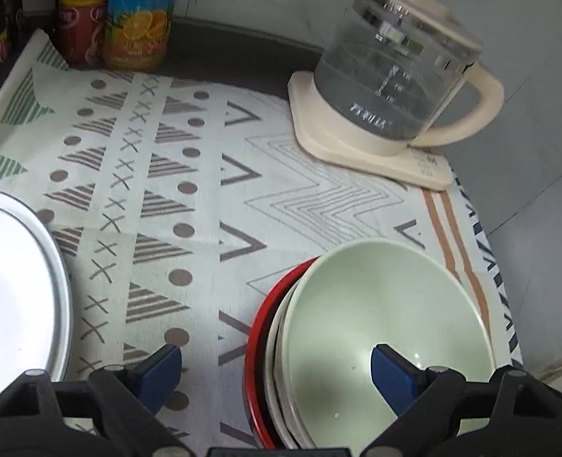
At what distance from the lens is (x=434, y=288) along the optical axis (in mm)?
219

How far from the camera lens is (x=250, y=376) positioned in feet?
0.557

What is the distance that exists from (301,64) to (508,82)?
39.3 cm

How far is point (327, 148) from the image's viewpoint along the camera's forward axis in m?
0.379

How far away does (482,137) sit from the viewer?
25.82 inches

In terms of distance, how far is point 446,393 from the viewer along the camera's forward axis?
0.260ft

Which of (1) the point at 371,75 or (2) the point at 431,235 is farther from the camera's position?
(2) the point at 431,235

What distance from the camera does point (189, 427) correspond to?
0.211 m

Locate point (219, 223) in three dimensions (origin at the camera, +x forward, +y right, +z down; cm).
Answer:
(30.8, -5.3, -0.4)

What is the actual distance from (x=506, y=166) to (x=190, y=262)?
0.787 meters

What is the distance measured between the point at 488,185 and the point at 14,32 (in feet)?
3.180

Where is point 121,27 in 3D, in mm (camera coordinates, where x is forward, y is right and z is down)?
(329, -173, -226)

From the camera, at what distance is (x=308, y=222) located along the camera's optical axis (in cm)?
34.1

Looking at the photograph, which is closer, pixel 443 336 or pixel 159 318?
pixel 443 336

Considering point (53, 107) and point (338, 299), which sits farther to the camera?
point (53, 107)

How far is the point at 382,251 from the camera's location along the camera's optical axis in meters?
0.215

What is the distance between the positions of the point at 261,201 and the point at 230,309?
0.365 feet
